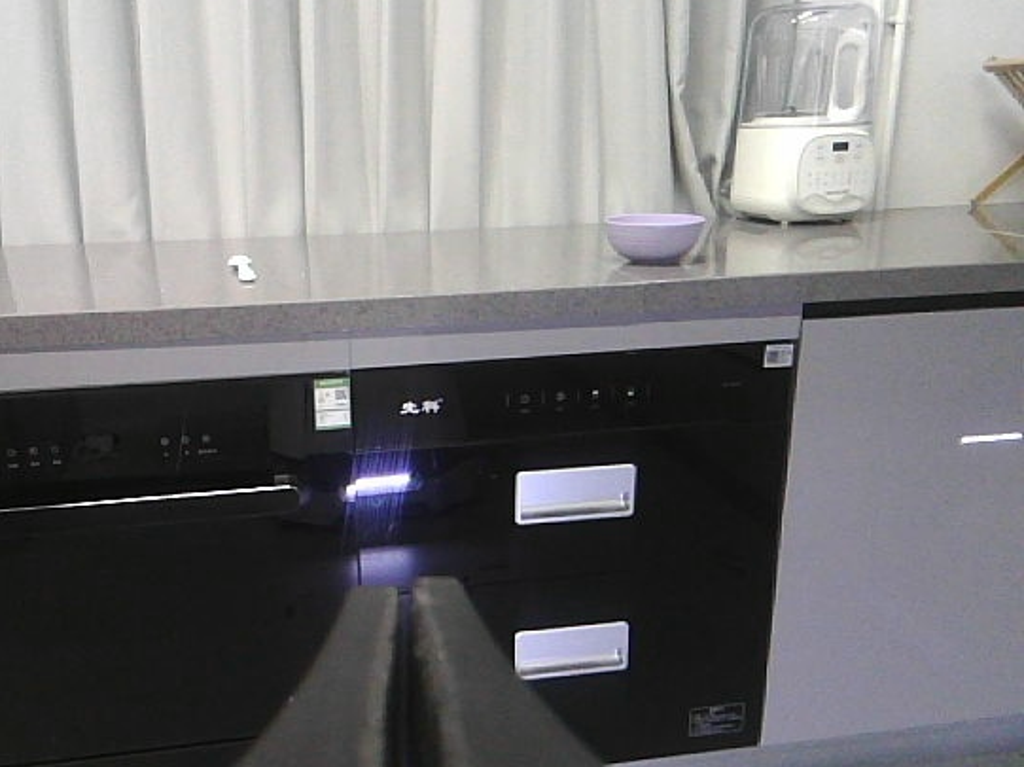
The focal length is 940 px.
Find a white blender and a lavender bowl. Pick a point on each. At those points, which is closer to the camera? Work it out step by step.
White blender: at (803, 146), depth ≈ 155.8 cm
Lavender bowl: at (652, 239), depth ≈ 123.1 cm
Comparison: 123.1 < 155.8
Closer: lavender bowl
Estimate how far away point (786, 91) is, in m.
1.699
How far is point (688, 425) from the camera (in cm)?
123.0
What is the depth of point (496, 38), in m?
1.611
